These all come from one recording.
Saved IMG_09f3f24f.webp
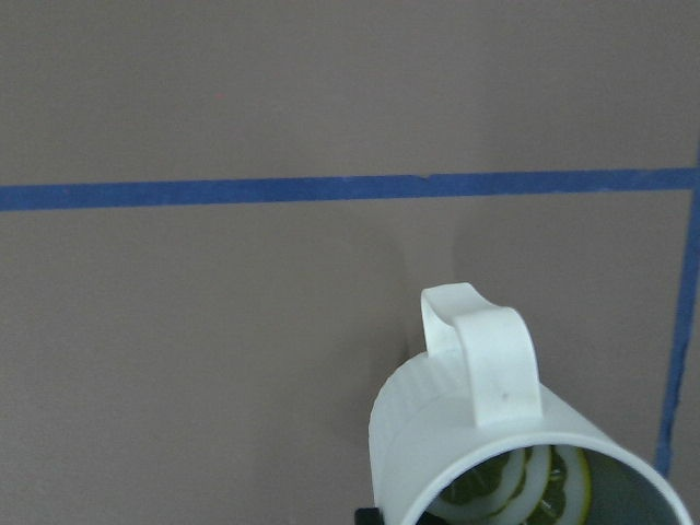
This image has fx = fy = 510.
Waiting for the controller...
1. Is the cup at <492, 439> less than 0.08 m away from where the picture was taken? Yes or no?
No.
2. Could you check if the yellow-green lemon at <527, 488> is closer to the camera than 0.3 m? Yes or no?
Yes.
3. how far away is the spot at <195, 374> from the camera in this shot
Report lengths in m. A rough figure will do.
Approx. 0.22 m.
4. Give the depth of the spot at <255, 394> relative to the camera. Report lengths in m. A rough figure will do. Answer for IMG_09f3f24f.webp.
Approx. 0.23 m.
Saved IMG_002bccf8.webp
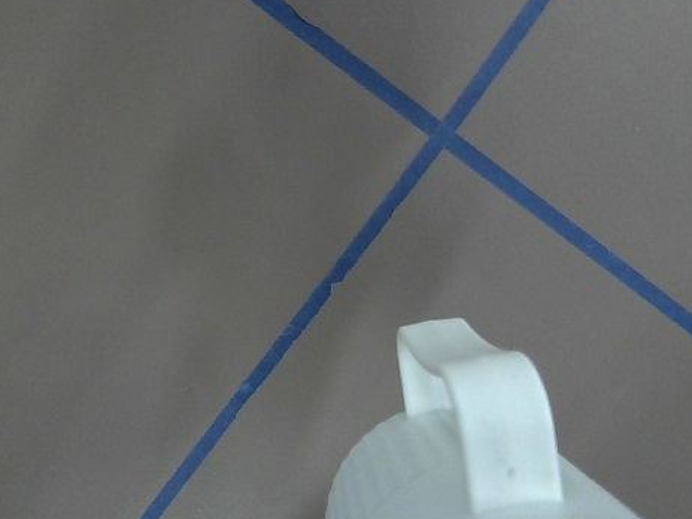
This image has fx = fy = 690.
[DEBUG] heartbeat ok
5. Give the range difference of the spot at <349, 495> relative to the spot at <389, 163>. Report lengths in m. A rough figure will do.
Approx. -0.19 m.
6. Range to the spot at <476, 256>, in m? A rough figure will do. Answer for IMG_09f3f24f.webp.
Approx. 0.23 m.
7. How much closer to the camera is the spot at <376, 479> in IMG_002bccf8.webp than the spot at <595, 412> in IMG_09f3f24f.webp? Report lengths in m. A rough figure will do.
0.07 m.
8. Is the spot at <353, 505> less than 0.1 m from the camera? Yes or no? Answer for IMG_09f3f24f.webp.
No.
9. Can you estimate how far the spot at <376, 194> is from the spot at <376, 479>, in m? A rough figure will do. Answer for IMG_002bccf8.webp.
Approx. 0.22 m.
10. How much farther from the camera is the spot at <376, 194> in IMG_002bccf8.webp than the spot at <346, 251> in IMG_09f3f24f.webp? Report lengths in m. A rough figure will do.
0.17 m.
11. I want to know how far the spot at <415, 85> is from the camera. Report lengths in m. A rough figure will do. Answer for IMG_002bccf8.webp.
Approx. 0.37 m.
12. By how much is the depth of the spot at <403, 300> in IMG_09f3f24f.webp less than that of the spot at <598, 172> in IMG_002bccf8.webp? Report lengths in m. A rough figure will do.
0.17 m.
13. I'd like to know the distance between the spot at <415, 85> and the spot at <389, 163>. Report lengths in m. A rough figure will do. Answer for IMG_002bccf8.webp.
Approx. 0.04 m.
